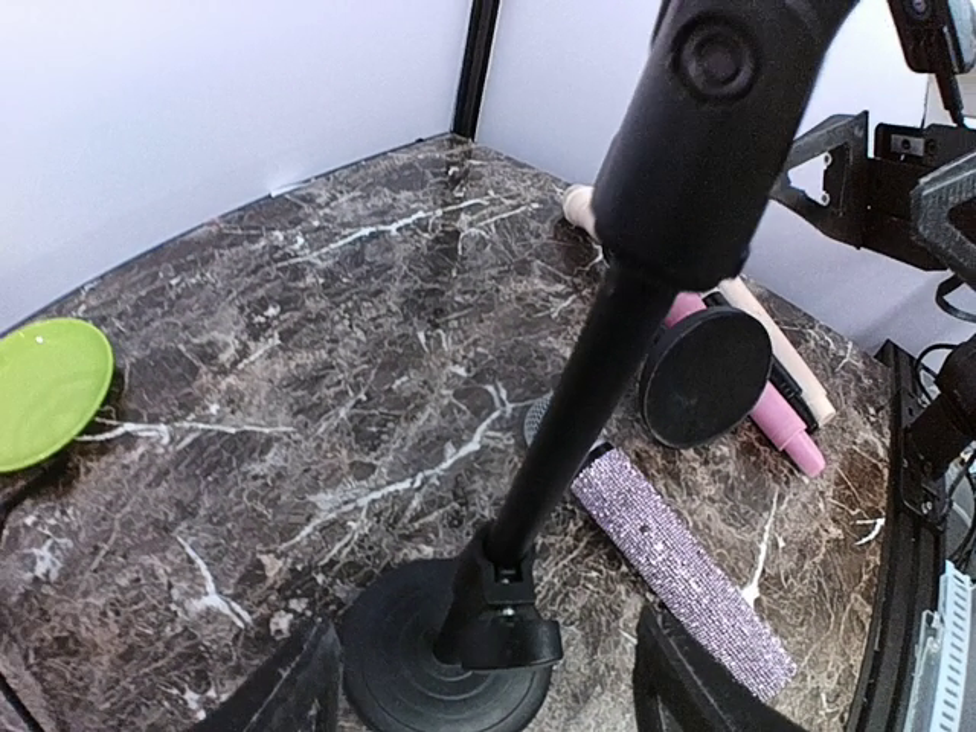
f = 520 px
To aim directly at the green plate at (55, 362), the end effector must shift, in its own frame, down.
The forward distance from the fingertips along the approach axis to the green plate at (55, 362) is 9.2 inches.
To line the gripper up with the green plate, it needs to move 13.3 inches to the left.
